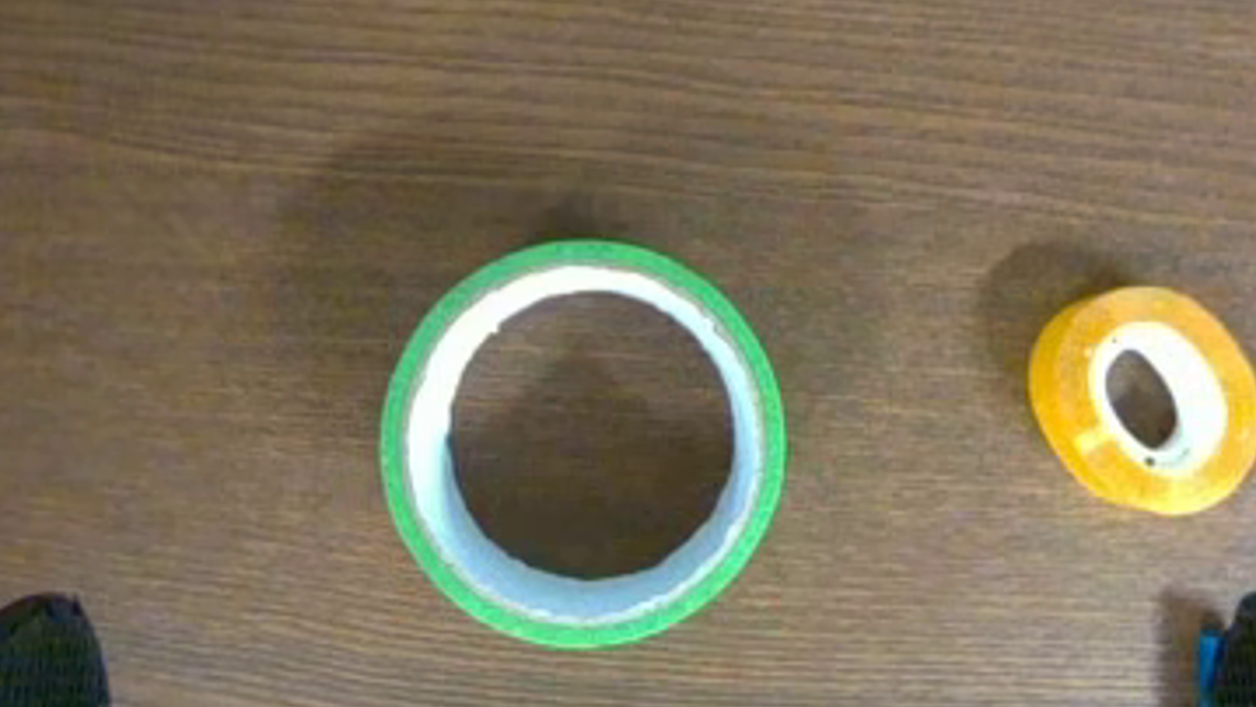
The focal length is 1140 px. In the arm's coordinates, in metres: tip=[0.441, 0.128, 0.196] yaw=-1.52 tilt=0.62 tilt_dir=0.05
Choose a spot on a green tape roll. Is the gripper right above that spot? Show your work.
Green tape roll: at (554, 610)
Spot straight below the gripper: (662, 504)
Error right in the image: about -0.023 m
Error up in the image: about -0.020 m
Image right, in the arm's axes = (cos(yaw), sin(yaw)) = (cos(-1.52), sin(-1.52)) = (0.051, -0.999)
Image up, in the arm's axes = (-sin(yaw), cos(yaw)) = (0.999, 0.051)
Move = error right * image right + error up * image up = -0.023 * (0.051, -0.999) + (-0.020) * (0.999, 0.051) = (-0.021, 0.022) m
New position = tip + move = (0.441, 0.128) + (-0.021, 0.022) = (0.420, 0.150) m
Distance to move = sqrt((-0.021)^2 + 0.022^2) = 0.030 m
Lined up (within 0.02 m)? 0.030 >= 0.02, so no
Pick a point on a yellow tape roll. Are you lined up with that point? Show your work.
Yellow tape roll: at (1170, 477)
Spot straight below the gripper: (662, 504)
Error right in the image: about 0.129 m
Error up in the image: about 0.009 m
Image right, in the arm's axes = (cos(yaw), sin(yaw)) = (cos(-1.52), sin(-1.52)) = (0.051, -0.999)
Image up, in the arm's axes = (-sin(yaw), cos(yaw)) = (0.999, 0.051)
Move = error right * image right + error up * image up = 0.129 * (0.051, -0.999) + 0.009 * (0.999, 0.051) = (0.016, -0.128) m
New position = tip + move = (0.441, 0.128) + (0.016, -0.128) = (0.457, 0.000) m
Distance to move = sqrt(0.016^2 + (-0.128)^2) = 0.129 m
Lined up (within 0.02 m)? 0.129 >= 0.02, so no
